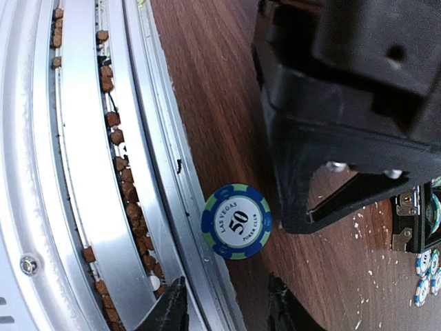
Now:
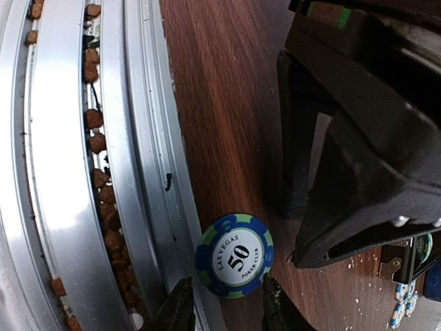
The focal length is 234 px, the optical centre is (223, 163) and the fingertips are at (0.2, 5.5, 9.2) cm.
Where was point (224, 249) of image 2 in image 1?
[225, 214]
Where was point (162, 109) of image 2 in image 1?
[168, 108]
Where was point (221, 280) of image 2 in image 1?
[224, 242]
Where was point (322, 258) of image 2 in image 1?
[305, 220]
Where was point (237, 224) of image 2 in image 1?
[234, 192]
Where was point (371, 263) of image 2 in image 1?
[381, 235]
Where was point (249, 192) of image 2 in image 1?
[245, 166]
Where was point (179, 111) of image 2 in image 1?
[179, 105]
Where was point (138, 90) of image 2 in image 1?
[146, 94]
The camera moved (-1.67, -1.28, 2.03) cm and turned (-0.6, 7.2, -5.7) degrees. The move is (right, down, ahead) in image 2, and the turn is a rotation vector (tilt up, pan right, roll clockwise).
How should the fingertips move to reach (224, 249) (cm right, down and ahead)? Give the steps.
Match in image 1: (225, 214)
Lens distortion: small
With the camera's turn undone = (225, 214) rotated by (0.6, -7.2, 5.7) degrees = (191, 210)
Disparity in y = 210 - 249 = -39 px
Pixels from centre = 210 - 163 = 47 px
Depth = (focal length * move down - pixels from centre * move ahead) / disparity = (234 * (-1.28) - 47 * 2.03) / (-39) = (-299.52 - 95.41) / (-39) = -394.93 / (-39) = 10.1 cm
Right of the camera: about 0.0 cm
Down from the camera: about 3.9 cm
Offset = (right, down, depth) - fingertips = (0.0, 3.9, 10.1) - (0.2, 5.5, 9.2) = (-0.2, -1.6, 0.9) cm
Would closing now pinch that exact spot? maybe
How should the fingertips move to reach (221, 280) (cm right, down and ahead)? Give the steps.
Match in image 1: (224, 242)
Lens distortion: too large to triangulate
Depth by eye: about 9.3 cm
Right of the camera: about -0.1 cm
Down from the camera: about 5.1 cm
Offset = (right, down, depth) - fingertips = (-0.1, 5.1, 9.3) - (0.2, 5.5, 9.2) = (-0.3, -0.4, 0.1) cm
Would closing now pinch that exact spot? yes
